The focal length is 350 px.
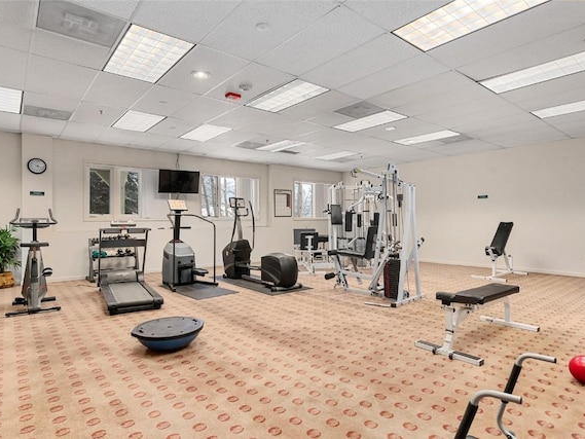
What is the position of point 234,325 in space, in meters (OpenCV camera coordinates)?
(-0.69, 1.26, 4.15)

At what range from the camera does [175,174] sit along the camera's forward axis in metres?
8.42

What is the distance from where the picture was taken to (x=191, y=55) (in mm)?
3663

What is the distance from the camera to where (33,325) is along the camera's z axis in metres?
4.09

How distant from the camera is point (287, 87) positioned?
183 inches

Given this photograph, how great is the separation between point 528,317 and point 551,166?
4945mm

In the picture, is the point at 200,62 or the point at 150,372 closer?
the point at 150,372

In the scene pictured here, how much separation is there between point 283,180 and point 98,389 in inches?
339

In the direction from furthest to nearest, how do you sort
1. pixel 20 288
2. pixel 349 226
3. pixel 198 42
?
pixel 349 226, pixel 20 288, pixel 198 42

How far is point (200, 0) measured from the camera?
2.75m

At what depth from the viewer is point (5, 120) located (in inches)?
229

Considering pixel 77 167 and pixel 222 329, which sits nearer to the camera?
pixel 222 329

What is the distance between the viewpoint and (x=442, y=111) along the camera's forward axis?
561 cm

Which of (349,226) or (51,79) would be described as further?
(349,226)

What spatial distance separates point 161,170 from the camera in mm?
8305

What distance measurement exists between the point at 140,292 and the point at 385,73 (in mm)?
4570

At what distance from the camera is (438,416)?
224 cm

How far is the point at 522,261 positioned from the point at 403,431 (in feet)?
25.8

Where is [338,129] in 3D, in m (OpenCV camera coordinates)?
(0.87, -1.70, 6.62)

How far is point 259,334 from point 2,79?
14.1 ft

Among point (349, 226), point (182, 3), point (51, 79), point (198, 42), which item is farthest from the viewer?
point (349, 226)

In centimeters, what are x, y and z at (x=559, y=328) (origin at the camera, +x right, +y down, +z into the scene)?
(303, 124, 406)

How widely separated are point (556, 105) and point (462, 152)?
11.9 feet
